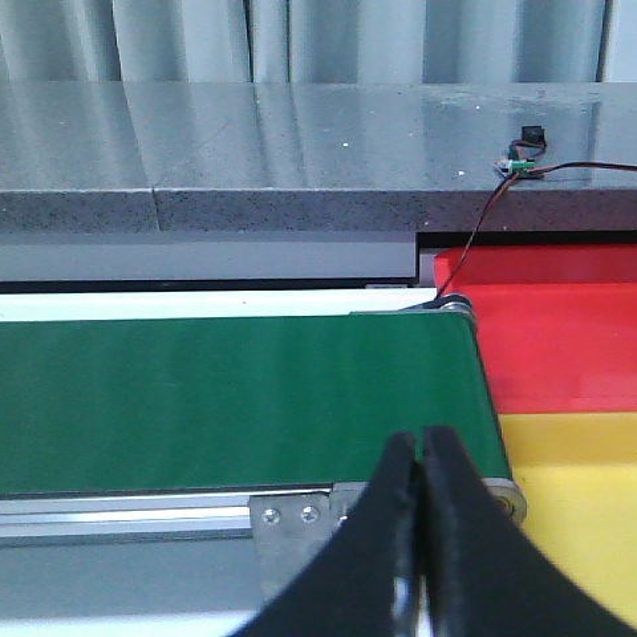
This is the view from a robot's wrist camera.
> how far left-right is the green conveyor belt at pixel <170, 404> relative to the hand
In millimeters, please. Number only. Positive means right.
-124
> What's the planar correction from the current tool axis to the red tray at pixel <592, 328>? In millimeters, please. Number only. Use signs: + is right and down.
[139, 135]
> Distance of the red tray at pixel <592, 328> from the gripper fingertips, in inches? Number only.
17.4
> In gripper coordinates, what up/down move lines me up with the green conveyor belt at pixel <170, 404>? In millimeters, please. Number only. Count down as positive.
88
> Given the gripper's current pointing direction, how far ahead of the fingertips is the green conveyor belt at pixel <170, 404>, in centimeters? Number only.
18.5
